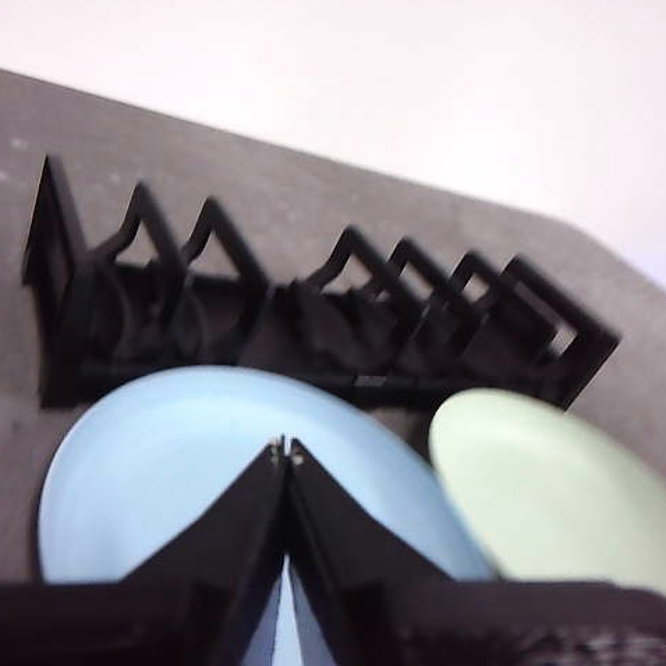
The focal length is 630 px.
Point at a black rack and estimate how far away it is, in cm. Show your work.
Location: (375, 344)
Endpoints: (24, 276), (575, 394)
Span in the image = sqrt((575 - 24)^2 + (394 - 276)^2) = 563 px
Physical span ≈ 40.7 cm
Depth = focal length * physical span / span in the image = 630 * 40.7 / 563 = 45.5 cm
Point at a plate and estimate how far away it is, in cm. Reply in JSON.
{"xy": [560, 505], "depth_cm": 40.7}
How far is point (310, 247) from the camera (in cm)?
60.0
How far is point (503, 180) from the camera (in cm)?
104.3
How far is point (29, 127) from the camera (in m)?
0.572
